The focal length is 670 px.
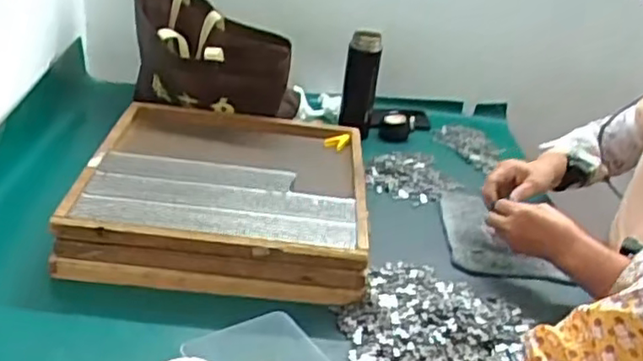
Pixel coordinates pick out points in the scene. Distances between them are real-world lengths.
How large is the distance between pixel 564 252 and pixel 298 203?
358 millimetres

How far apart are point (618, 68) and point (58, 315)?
3.929 feet

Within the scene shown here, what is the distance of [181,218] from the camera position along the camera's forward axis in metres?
0.85

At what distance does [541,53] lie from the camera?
1.41 m

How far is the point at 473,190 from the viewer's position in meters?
1.14

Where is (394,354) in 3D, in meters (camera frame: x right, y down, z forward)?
(0.084, 0.200, 0.770)

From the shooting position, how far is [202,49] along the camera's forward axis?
106.1 cm

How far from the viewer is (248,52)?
43.31 inches

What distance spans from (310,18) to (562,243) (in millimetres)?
583

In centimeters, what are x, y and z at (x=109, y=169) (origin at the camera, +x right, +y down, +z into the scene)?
(-29.4, -1.6, 92.8)

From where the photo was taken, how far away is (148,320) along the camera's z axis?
0.79 m

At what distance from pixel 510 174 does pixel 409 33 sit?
0.39m

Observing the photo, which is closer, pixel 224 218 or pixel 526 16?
pixel 224 218

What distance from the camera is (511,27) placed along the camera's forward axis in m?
1.41

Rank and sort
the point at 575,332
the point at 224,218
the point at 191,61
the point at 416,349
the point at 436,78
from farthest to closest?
the point at 436,78, the point at 191,61, the point at 224,218, the point at 416,349, the point at 575,332

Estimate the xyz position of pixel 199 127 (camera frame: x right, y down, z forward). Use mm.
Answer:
(-198, -86, 1089)

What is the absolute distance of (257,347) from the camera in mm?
727

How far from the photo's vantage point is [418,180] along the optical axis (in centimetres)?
114.0

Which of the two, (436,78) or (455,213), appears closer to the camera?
(455,213)

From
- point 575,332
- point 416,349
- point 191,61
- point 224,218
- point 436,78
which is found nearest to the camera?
point 575,332

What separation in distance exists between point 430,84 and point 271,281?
0.65 metres

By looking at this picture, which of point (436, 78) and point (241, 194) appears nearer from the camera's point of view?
point (241, 194)

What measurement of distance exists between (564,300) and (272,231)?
0.40m
